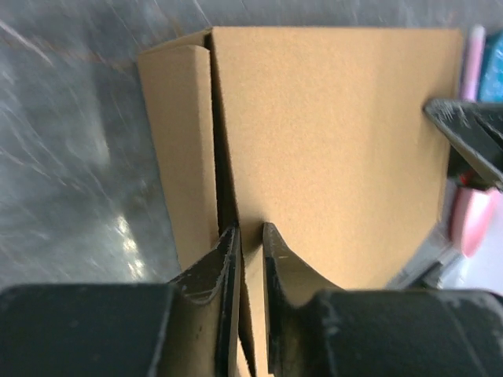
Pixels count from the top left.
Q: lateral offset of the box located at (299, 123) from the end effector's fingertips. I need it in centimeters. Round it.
right: 2
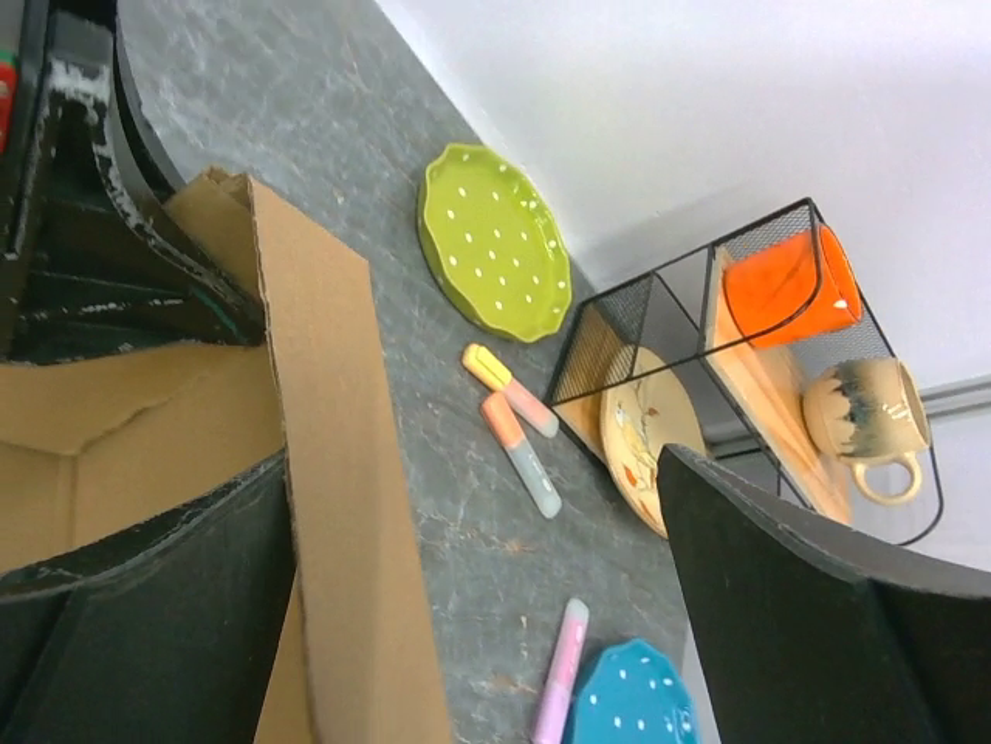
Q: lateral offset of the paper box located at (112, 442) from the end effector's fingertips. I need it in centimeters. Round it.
left: 16
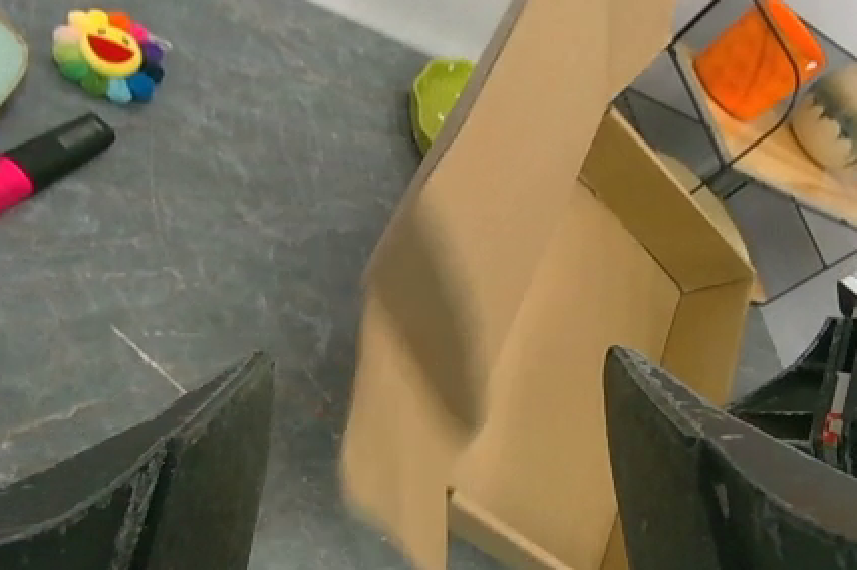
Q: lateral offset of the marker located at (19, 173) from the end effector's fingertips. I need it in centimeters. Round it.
left: 24
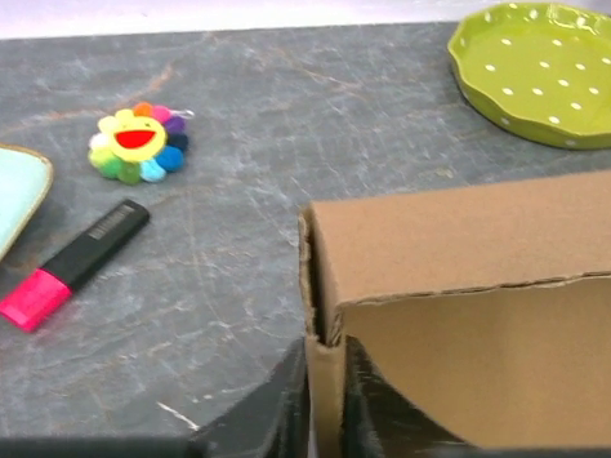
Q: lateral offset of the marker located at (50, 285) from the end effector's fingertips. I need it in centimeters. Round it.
left: 16
